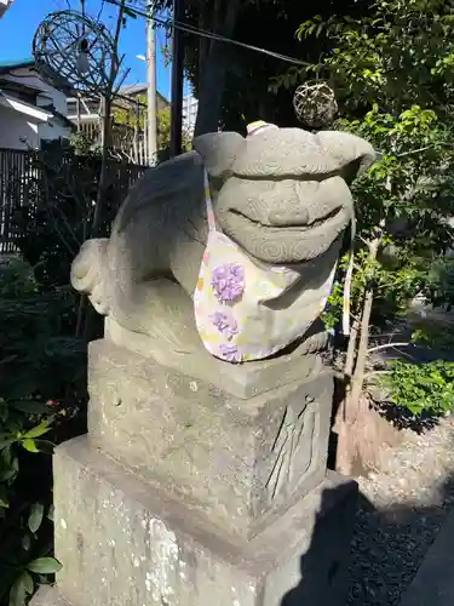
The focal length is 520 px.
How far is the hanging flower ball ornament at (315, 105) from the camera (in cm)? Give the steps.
Endpoints: (315, 81), (315, 129)
Physical span ≈ 28.1 cm
Span in the image = 129 − 81 = 48 px
Depth = focal length × physical span / span in the image = 520 × 28.1 / 48 = 304.4 cm
